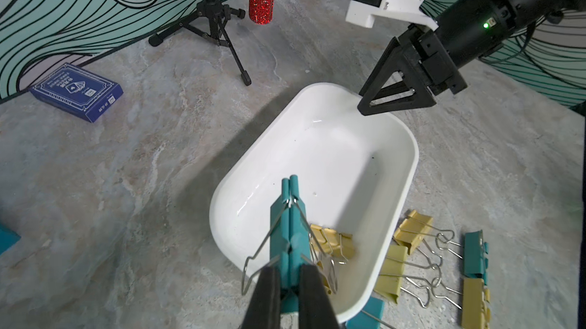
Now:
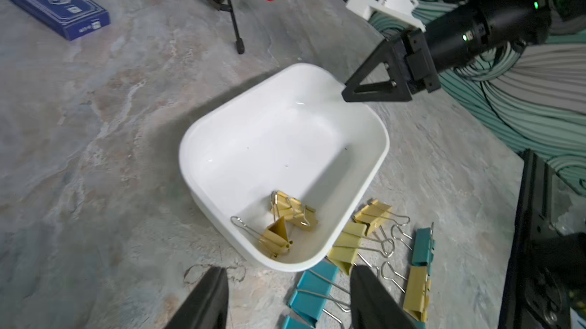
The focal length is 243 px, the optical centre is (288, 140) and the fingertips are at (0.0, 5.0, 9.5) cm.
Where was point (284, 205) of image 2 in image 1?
[319, 241]
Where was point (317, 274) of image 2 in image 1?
[364, 311]
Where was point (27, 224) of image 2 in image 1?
[93, 314]
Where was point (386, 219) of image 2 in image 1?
[428, 235]
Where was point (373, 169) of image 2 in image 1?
[406, 182]
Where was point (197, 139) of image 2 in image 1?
[225, 198]
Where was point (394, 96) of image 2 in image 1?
[416, 103]
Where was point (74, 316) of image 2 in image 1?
out of view
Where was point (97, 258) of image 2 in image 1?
out of view
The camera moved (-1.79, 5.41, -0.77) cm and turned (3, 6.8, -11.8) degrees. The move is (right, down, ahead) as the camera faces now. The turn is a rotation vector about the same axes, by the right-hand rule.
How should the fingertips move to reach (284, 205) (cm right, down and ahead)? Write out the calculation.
Same point in image 1: (319, 241)
Lens distortion: small
Without the rotation = (319, 241) rotated by (-3, -6.8, 11.8) degrees = (268, 257)
Shift in y = 257 − 205 = 52 px
Pixels from centre = 257 − 140 = 117 px
Depth = (focal length × move down − pixels from centre × move ahead) ÷ shift = (243 × 5.41 − 117 × (-0.77)) ÷ 52 = (1314.63 − (-90.09)) ÷ 52 = 1404.72 ÷ 52 = 27.0 cm
Right of the camera ≈ -0.5 cm
Down from the camera ≈ 6.8 cm
From the fingertips = (right, down, depth) − fingertips = (-0.5, 6.8, 27.0) − (0.0, 5.0, 9.5) = (-0.5, 1.8, 17.5) cm
Between the fingers? no
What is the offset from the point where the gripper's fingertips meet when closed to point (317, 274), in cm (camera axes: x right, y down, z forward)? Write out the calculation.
Same point in image 1: (364, 311)
Lens distortion: small
Without the rotation = (364, 311) rotated by (-3, -6.8, 11.8) degrees = (298, 336)
Shift in y = 336 − 274 = 62 px
Pixels from centre = 336 − 140 = 196 px
Depth = (focal length × move down − pixels from centre × move ahead) ÷ shift = (243 × 5.41 − 196 × (-0.77)) ÷ 62 = (1314.63 − (-150.92)) ÷ 62 = 1465.55 ÷ 62 = 23.6 cm
Right of the camera ≈ 2.8 cm
Down from the camera ≈ 12.2 cm
From the fingertips = (right, down, depth) − fingertips = (2.8, 12.2, 23.6) − (0.0, 5.0, 9.5) = (2.8, 7.2, 14.1) cm
Between the fingers? no
